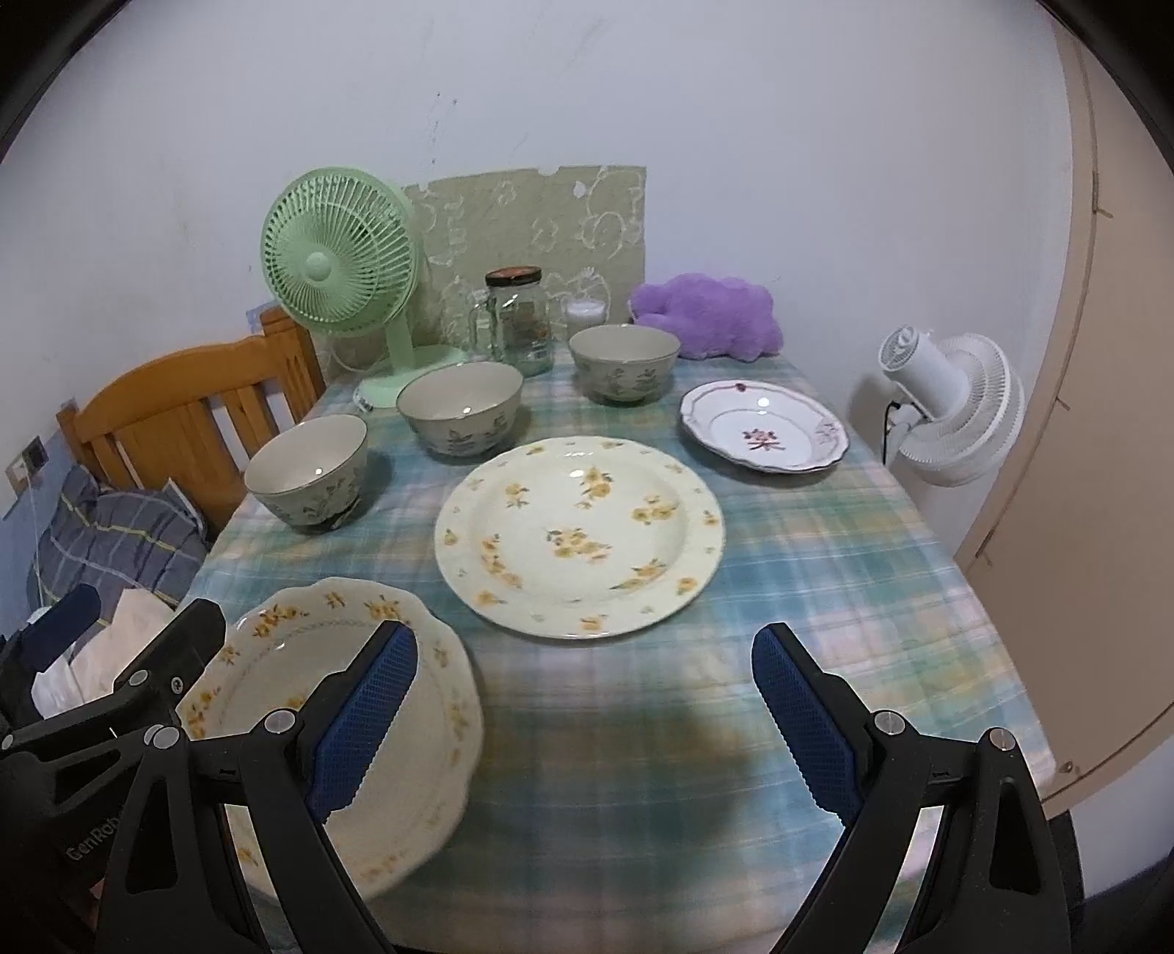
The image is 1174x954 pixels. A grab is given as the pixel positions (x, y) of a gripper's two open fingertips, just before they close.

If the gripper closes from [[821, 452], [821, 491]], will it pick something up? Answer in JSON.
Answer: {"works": false, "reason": "finger_hits_object"}

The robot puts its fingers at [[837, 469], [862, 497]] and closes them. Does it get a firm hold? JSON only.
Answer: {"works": false, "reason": "finger_hits_object"}

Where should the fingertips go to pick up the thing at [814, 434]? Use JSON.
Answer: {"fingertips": [[791, 456], [851, 485]]}

